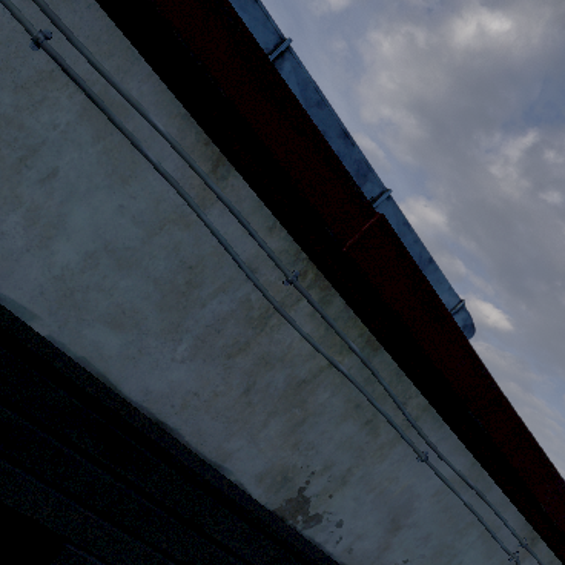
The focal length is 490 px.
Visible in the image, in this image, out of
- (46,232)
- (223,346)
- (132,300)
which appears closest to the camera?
(46,232)

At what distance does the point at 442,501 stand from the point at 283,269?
141 cm

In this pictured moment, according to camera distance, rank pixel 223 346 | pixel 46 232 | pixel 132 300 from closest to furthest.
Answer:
pixel 46 232, pixel 132 300, pixel 223 346

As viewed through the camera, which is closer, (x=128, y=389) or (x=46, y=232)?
(x=46, y=232)

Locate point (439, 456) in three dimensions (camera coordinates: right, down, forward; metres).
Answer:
(0.71, 0.79, 2.10)

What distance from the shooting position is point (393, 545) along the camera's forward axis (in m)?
2.18

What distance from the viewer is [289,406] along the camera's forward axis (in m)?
1.85

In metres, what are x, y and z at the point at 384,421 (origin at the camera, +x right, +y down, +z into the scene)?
(0.43, 0.59, 1.99)

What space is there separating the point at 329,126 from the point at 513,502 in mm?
2239

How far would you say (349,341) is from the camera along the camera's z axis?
184 centimetres

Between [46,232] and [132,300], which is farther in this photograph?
[132,300]

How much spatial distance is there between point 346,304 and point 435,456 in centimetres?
89

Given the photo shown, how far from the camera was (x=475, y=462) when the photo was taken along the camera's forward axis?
7.21 feet

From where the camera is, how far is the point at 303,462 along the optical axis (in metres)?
1.93

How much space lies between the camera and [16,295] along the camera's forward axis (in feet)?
4.94

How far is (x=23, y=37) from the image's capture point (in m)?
1.39

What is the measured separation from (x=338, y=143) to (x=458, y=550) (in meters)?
2.31

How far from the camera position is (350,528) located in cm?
208

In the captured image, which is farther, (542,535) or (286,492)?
(542,535)

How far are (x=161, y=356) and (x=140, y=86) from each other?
0.82 m

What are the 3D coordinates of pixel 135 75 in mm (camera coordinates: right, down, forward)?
(-407, -567, 1476)

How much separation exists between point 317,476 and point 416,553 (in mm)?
774

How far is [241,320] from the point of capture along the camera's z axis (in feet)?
5.64
